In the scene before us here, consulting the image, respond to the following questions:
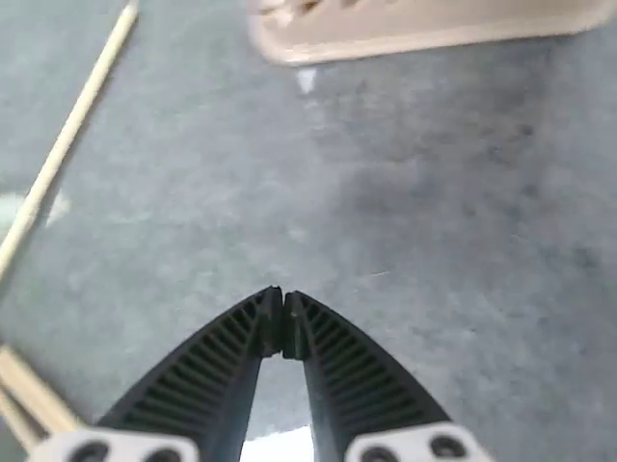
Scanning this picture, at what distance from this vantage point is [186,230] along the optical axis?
0.646ft

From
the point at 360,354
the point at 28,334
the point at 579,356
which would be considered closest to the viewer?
the point at 360,354

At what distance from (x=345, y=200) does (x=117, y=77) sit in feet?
0.41

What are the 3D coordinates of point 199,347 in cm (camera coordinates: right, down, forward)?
(-2.4, 2.8, 10.2)

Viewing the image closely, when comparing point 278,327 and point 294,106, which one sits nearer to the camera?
point 278,327

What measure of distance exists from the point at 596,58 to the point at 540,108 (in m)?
0.03

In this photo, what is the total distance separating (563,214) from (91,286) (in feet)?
0.67

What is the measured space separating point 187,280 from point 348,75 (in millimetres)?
113

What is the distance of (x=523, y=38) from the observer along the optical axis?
0.17m

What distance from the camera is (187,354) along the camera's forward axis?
0.325 feet

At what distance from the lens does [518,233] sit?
0.551 ft

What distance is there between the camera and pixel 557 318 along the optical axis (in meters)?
0.16

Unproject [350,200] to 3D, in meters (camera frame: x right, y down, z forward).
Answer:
(0.019, -0.011, 0.182)

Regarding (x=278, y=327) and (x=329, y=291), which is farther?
(x=329, y=291)

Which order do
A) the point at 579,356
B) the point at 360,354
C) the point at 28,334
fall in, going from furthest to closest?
the point at 28,334 > the point at 579,356 > the point at 360,354

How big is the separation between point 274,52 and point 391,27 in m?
0.05

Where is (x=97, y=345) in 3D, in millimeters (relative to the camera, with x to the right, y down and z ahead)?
(-95, 54, 202)

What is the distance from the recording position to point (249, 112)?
194 millimetres

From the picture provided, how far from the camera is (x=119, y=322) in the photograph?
0.20 meters

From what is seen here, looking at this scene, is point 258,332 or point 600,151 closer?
point 258,332

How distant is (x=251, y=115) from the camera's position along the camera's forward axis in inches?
7.63

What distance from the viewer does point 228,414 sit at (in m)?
0.09

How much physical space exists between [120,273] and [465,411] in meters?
0.16
